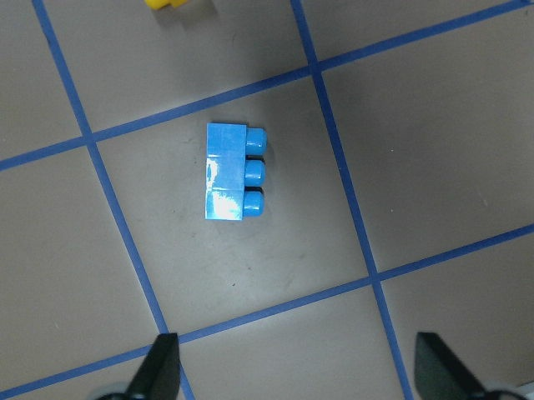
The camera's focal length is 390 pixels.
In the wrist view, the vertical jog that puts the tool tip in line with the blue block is 9.0 cm up.
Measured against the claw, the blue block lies left.
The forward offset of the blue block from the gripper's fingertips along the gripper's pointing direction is 21.8 cm.
